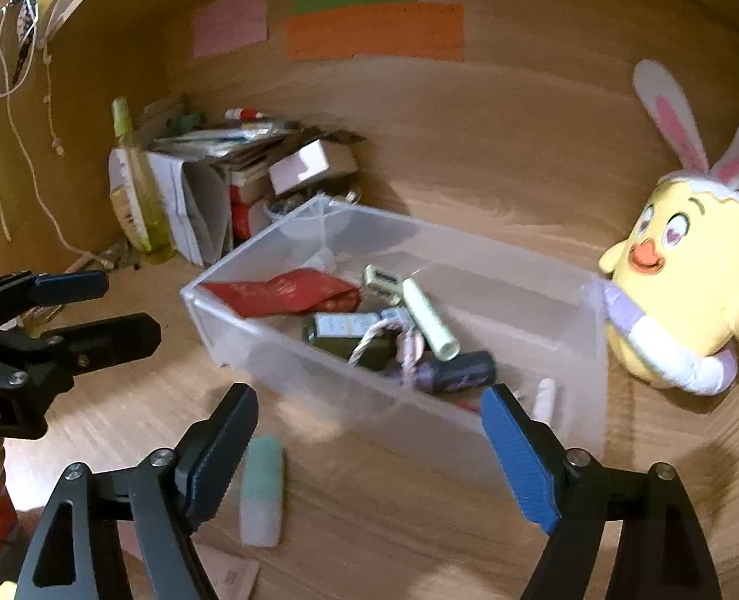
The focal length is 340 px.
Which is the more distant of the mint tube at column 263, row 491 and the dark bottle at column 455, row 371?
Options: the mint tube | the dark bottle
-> the dark bottle
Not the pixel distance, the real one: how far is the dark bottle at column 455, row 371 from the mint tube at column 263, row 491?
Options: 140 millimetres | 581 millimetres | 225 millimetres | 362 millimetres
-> 140 millimetres
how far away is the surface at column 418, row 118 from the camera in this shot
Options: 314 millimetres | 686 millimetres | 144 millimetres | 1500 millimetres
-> 314 millimetres
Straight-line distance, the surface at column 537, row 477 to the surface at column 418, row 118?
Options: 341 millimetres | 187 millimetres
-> 341 millimetres
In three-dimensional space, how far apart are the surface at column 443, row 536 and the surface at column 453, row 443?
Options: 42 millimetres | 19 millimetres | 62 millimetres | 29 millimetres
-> 62 millimetres
